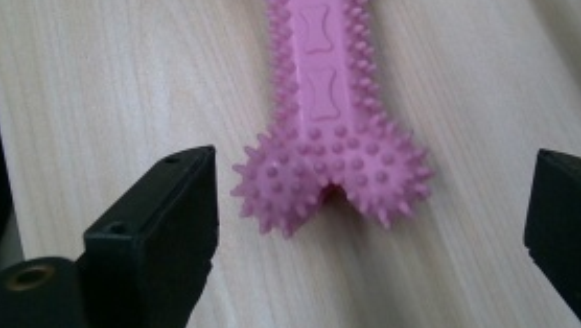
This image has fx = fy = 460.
depth at pixel (153, 235):
70 millimeters
camera-to-pixel (354, 49) distance:
132 millimeters
pixel (113, 69) camera depth:
173 millimeters
pixel (377, 168) depth value:
123 millimeters
pixel (310, 149) distance to camera:
128 millimeters
lens-to-pixel (452, 134) distance:
150 millimeters
